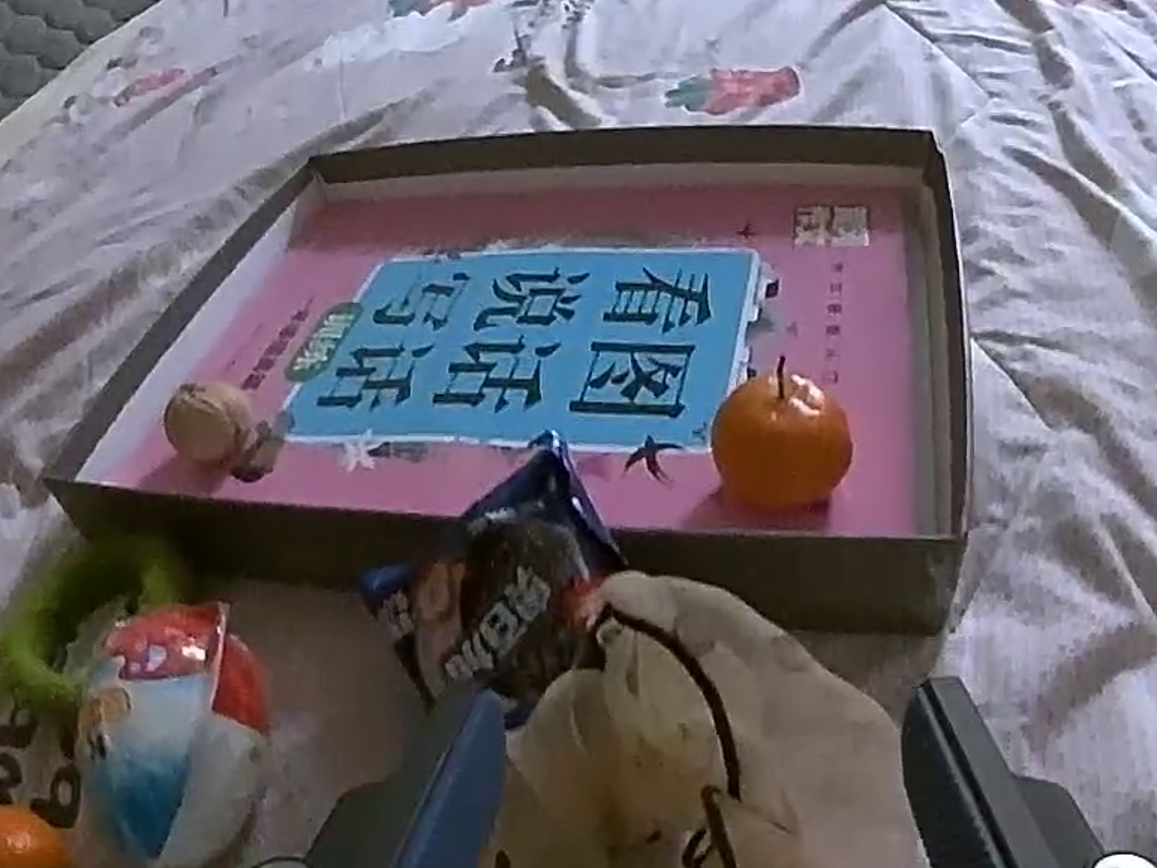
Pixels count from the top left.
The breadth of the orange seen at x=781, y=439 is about 4 centimetres.
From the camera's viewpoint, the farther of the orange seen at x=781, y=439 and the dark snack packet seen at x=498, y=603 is the orange.
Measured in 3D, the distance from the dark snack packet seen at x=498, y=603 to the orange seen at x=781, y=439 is 9 centimetres.
